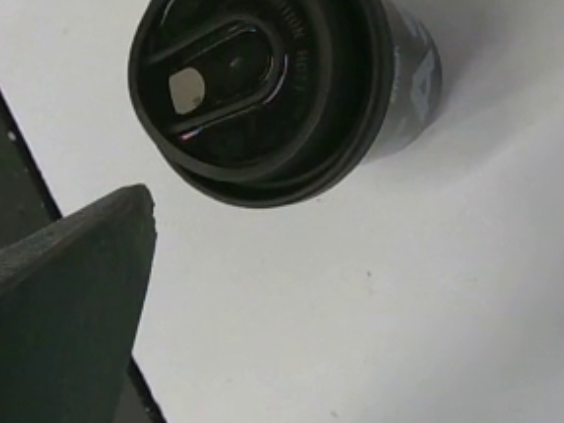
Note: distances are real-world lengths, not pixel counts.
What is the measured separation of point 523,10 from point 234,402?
0.22 m

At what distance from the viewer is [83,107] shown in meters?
0.42

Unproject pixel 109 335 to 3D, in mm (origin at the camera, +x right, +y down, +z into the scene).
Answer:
(-28, 20, 133)

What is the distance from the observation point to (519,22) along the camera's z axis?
11.54 inches

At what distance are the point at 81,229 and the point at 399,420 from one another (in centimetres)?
24.1

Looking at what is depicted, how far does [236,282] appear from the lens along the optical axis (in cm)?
37.4

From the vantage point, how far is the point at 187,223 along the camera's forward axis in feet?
1.27

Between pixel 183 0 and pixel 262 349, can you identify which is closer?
pixel 183 0

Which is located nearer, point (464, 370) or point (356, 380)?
point (464, 370)

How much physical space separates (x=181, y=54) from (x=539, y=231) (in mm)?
155

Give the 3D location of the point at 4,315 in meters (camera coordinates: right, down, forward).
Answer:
(-0.033, 0.012, 0.099)

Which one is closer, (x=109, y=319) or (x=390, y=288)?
(x=109, y=319)

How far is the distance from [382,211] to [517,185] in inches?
2.39

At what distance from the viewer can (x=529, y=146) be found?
0.971ft

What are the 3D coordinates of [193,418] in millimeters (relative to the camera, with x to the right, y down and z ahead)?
(-41, 98, 393)

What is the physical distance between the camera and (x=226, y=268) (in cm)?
37.6

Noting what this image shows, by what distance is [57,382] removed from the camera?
0.12m

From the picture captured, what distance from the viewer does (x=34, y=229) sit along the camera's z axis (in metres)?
0.44

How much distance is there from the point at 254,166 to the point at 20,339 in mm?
134

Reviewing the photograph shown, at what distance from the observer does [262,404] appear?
0.37 metres

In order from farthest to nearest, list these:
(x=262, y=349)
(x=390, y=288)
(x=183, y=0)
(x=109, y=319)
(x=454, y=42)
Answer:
(x=262, y=349), (x=390, y=288), (x=454, y=42), (x=183, y=0), (x=109, y=319)

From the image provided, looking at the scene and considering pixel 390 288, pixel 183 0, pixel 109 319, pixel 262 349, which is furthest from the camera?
pixel 262 349

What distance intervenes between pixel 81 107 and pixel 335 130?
0.752 feet
